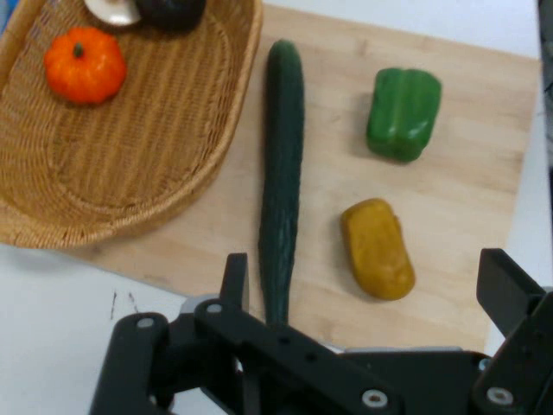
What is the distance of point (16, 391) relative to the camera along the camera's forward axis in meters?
0.488

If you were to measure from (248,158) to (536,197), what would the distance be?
287 mm

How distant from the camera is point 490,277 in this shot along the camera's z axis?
17.5 cm

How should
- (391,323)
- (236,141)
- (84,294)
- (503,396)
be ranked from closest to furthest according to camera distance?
(503,396) < (391,323) < (84,294) < (236,141)

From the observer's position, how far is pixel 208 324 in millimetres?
128

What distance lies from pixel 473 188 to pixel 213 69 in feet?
1.001

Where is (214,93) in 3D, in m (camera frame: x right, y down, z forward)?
(-0.068, -0.124, 0.574)

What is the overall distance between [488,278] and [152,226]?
0.377 m

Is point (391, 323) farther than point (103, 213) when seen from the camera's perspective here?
No

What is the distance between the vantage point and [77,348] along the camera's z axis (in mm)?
500

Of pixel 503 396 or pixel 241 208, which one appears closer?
pixel 503 396

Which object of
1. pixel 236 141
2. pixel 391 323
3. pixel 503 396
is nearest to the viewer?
pixel 503 396

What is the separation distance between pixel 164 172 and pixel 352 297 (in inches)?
9.04

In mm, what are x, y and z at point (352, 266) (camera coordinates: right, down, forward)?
(66, 53, 458)

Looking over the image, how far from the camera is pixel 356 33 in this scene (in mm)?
599

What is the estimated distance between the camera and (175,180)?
53.8cm

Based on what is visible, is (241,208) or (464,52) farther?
(464,52)

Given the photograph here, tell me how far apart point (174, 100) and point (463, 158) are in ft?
1.024

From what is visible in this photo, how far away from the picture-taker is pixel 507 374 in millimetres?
101

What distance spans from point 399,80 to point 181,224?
0.254 meters

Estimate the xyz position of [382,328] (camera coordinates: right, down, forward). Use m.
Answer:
(0.095, 0.110, 0.472)

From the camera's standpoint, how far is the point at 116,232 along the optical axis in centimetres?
45.2

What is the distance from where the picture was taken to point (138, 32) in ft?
2.024
